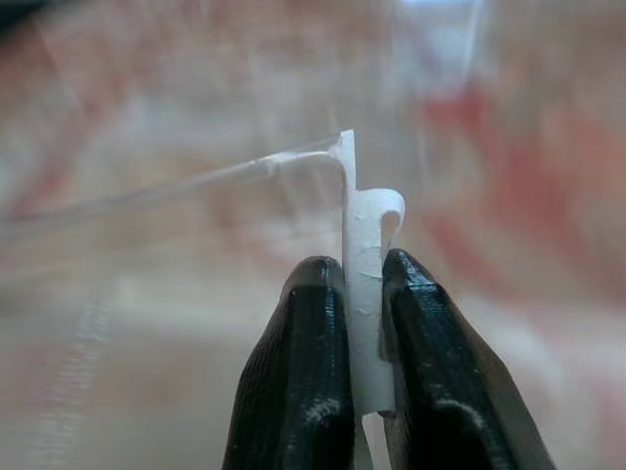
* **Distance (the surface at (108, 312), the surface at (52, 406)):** 35 mm
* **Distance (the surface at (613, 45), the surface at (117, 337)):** 348 mm
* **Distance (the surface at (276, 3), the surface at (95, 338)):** 373 mm
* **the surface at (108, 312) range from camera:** 161 mm
